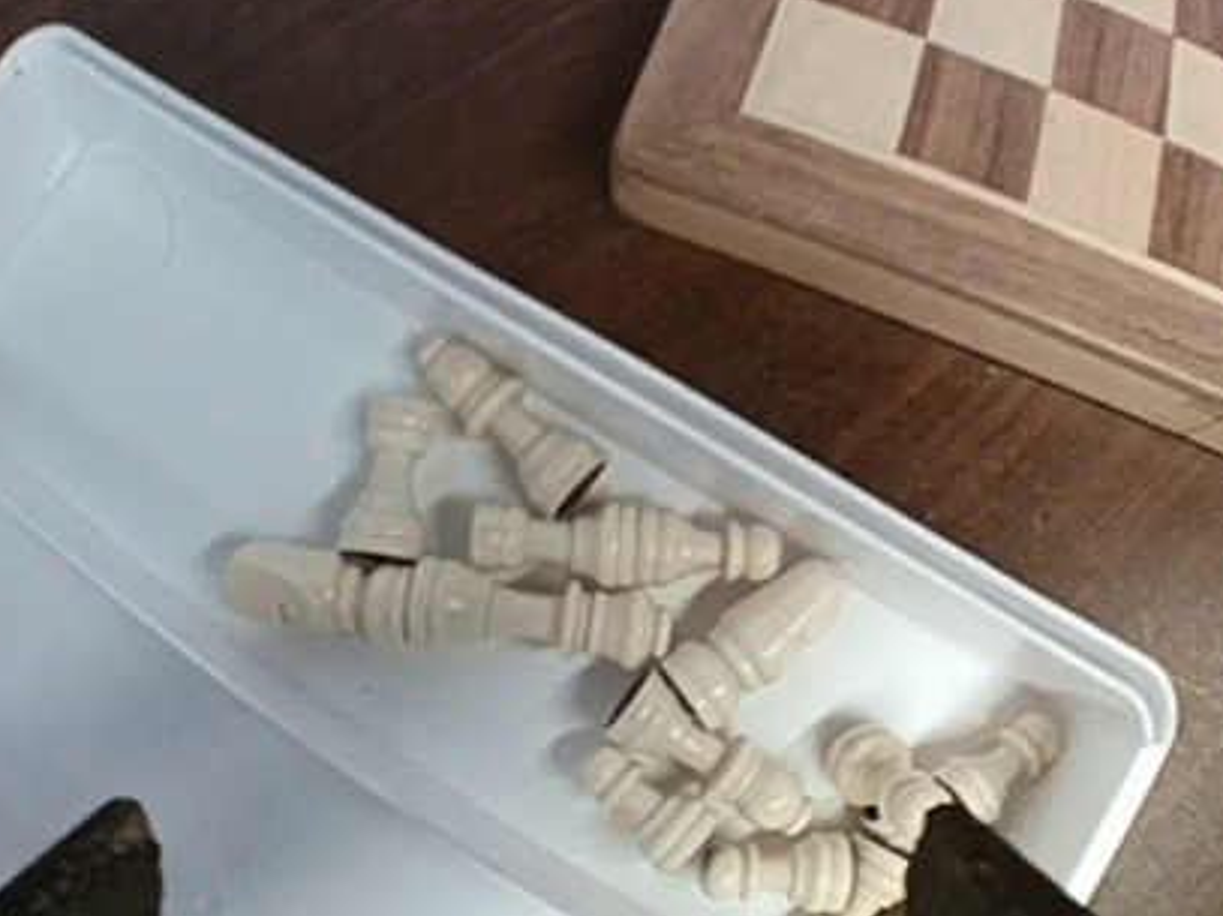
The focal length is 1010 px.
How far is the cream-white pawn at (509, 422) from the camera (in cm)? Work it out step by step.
Real size ≈ 4.3 cm
Endpoints: (431, 344), (582, 495)
Size in the image = √((582 - 431)² + (495 - 344)²) = 214 px
Depth = focal length × real size / size in the image = 1010 × 4.3 / 214 = 20.3 cm
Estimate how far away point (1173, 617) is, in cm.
18.6
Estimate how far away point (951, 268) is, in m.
0.186
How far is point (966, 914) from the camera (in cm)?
7.4
